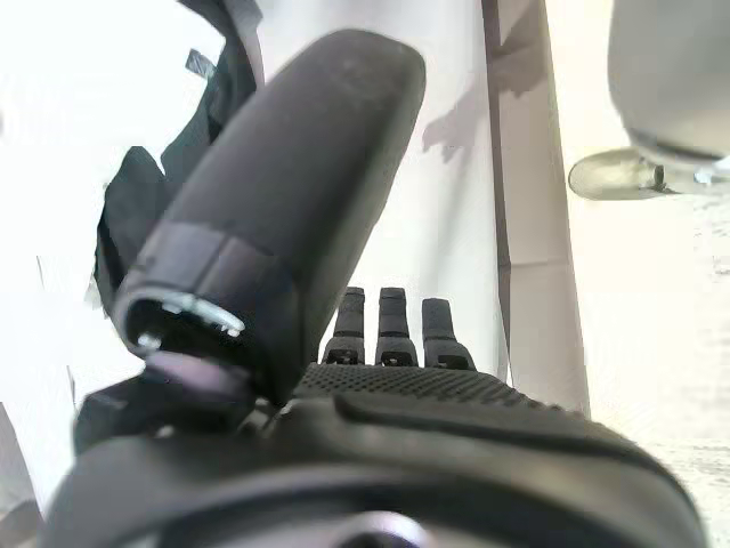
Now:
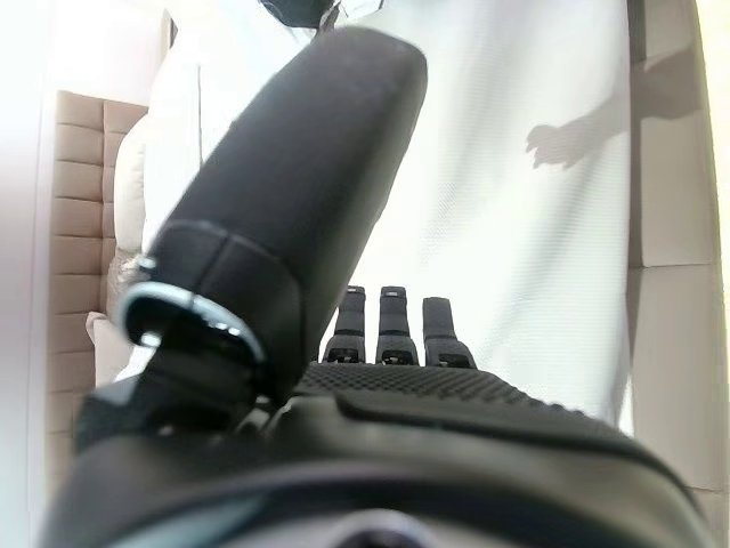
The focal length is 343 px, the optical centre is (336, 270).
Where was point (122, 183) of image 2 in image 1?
out of view
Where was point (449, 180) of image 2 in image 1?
hidden
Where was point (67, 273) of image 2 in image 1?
out of view
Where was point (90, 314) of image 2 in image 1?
out of view
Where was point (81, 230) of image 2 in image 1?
out of view
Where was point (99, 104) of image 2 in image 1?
out of view
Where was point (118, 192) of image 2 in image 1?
out of view
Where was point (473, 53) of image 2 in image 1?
hidden
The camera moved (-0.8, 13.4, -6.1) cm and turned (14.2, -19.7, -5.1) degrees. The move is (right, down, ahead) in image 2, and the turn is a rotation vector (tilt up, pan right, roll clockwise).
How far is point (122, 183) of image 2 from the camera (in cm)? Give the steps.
In image 1: out of view, so can't triangulate
Estimated depth: about 188.9 cm
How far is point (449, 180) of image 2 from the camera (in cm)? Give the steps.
In image 1: hidden, so can't triangulate
Estimated depth: about 37.4 cm
